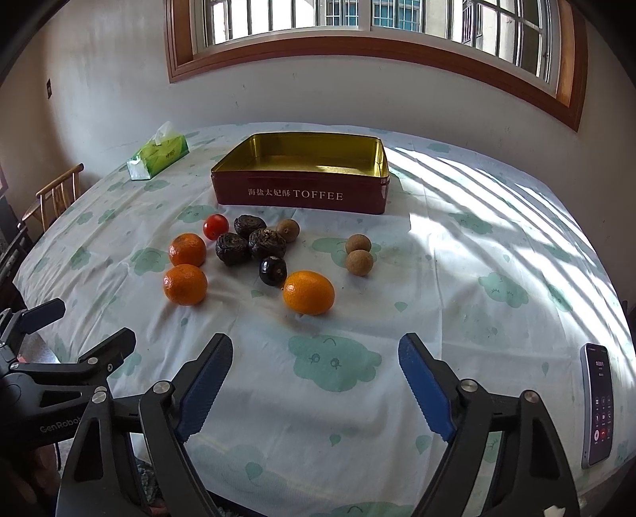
1. Would the orange at pixel <308, 293> make it through a 70 mm-wide passage? Answer yes or no.
yes
2. Find the distance between the tissue box at pixel <151, 158> and the orange at pixel <308, 293>.
479 mm
3. Work out whether the cherry tomato at pixel <215, 225> or the tissue box at pixel <151, 158> is the more distant one.
the tissue box
